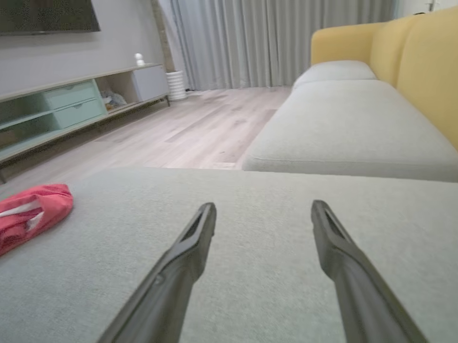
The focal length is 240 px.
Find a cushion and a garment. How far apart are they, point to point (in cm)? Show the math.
Cushion: at (264, 267), depth: about 26.2 cm
Garment: at (11, 219), depth: about 33.9 cm
Difference across the image: about 38.1 cm
Depth difference = 33.9 - 26.2 = 7.7 cm
Straight-line distance = sqrt(difference across the image^2 + depth difference^2) = sqrt(38.1^2 + 7.7^2) = 38.9 cm
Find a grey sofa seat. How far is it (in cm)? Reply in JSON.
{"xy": [354, 128], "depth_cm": 65.5}
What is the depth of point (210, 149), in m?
1.62
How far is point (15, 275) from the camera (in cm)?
29.9
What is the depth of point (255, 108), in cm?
246.5
